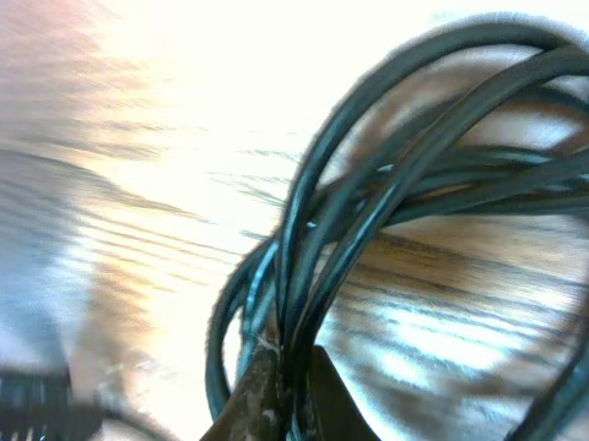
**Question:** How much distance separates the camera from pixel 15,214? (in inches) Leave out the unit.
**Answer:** 6.5

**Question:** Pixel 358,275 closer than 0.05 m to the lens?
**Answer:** No

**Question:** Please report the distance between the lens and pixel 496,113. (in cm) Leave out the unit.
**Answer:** 9.2

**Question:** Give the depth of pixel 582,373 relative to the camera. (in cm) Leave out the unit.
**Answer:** 9.7

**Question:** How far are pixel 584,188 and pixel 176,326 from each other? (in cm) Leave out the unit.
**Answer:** 13.1

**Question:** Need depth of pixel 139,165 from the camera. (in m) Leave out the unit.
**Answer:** 0.135

